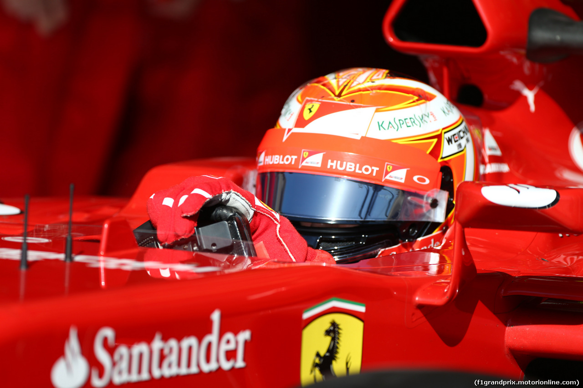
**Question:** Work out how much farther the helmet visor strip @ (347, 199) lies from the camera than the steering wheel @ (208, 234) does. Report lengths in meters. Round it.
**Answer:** 0.2 m

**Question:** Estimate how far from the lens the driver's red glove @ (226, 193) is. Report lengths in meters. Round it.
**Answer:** 1.1 m

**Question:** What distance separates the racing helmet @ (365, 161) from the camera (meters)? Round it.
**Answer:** 1.3 m

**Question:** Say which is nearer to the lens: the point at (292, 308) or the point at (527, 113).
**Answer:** The point at (292, 308)

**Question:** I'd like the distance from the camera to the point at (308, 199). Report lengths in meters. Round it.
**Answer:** 1.3 m

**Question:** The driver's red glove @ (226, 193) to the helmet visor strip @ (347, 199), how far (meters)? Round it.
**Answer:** 0.2 m

